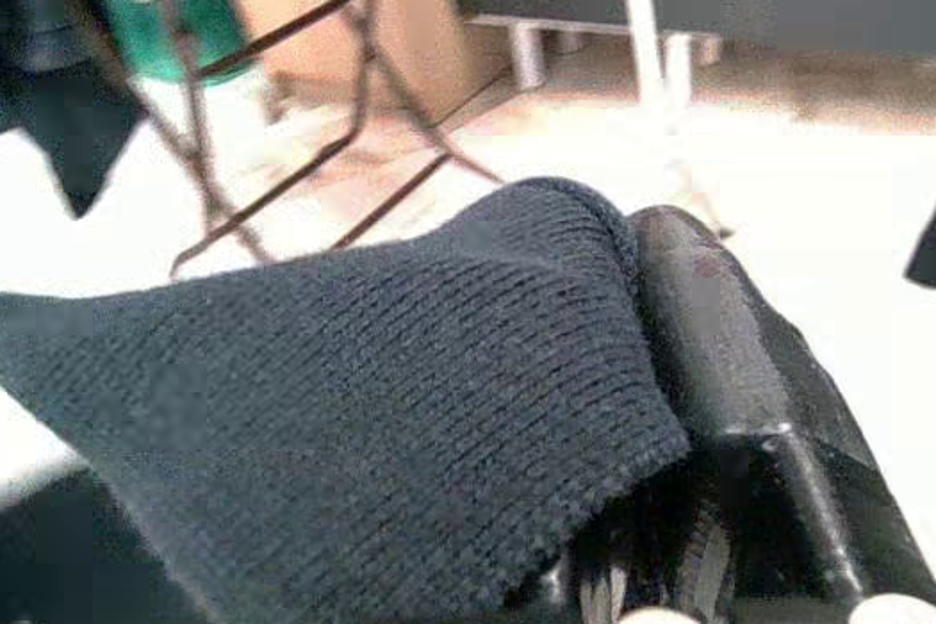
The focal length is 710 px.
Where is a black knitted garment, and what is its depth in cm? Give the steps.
Pixel: (348, 439)
Edge pixels: (131, 513), (662, 399)
Apparent span = sqrt((662 - 131)**2 + (513 - 399)**2) = 543 px
Real span ~ 4.5 cm
Depth = focal length * real span / apparent span = 710 * 4.5 / 543 = 5.9 cm
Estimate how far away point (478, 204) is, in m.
0.082
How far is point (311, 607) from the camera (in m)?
0.055
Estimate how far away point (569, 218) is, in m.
0.074
